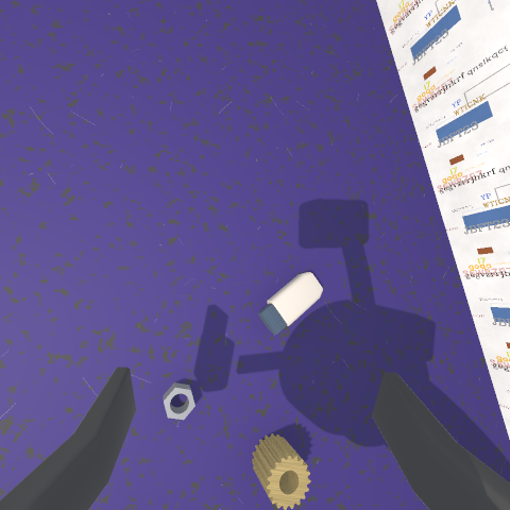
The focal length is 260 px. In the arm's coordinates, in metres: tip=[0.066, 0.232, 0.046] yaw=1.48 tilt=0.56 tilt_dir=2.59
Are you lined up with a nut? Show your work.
Nut: pixel (185, 407)
Going straight down, the gripper lands at: (211, 348)
Error right in the picture: about -0.015 m
Error up in the picture: about -0.032 m
Picture right, in the arm's axes = (cos(yaw), sin(yaw)) = (cos(1.48), sin(1.48)) = (0.091, 0.996)
Picture up, in the arm's axes = (-sin(yaw), cos(yaw)) = (-0.996, 0.091)
Move = error right * picture right + error up * picture up = -0.015 * (0.091, 0.996) + (-0.032) * (-0.996, 0.091) = (0.031, -0.018) m
Goal = tip + move = (0.066, 0.232) + (0.031, -0.018) = (0.097, 0.214) m
Length of the move = sqrt(0.031^2 + (-0.018)^2) = 0.036 m
Lined up (within 0.02 m)? 0.036 >= 0.02, so no
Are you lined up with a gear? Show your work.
Gear: pixel (274, 464)
Going straight down, the gripper lands at: (211, 348)
Error right in the picture: about 0.033 m
Error up in the picture: about -0.058 m
Picture right, in the arm's axes = (cos(yaw), sin(yaw)) = (cos(1.48), sin(1.48)) = (0.091, 0.996)
Picture up, in the arm's axes = (-sin(yaw), cos(yaw)) = (-0.996, 0.091)
Move = error right * picture right + error up * picture up = 0.033 * (0.091, 0.996) + (-0.058) * (-0.996, 0.091) = (0.061, 0.028) m
Goal = tip + move = (0.066, 0.232) + (0.061, 0.028) = (0.127, 0.260) m
Length of the move = sqrt(0.061^2 + 0.028^2) = 0.067 m
Lined up (within 0.02 m)? 0.067 >= 0.02, so no
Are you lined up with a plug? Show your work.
Plug: pixel (290, 302)
Going straight down, the gripper lands at: (211, 348)
Error right in the picture: about 0.051 m
Error up in the picture: about 0.030 m
Picture right, in the arm's axes = (cos(yaw), sin(yaw)) = (cos(1.48), sin(1.48)) = (0.091, 0.996)
Picture up, in the arm's axes = (-sin(yaw), cos(yaw)) = (-0.996, 0.091)
Move = error right * picture right + error up * picture up = 0.051 * (0.091, 0.996) + 0.030 * (-0.996, 0.091) = (-0.025, 0.054) m
Goal = tip + move = (0.066, 0.232) + (-0.025, 0.054) = (0.041, 0.286) m
Length of the move = sqrt((-0.025)^2 + 0.054^2) = 0.060 m
Lined up (within 0.02 m)? 0.060 >= 0.02, so no
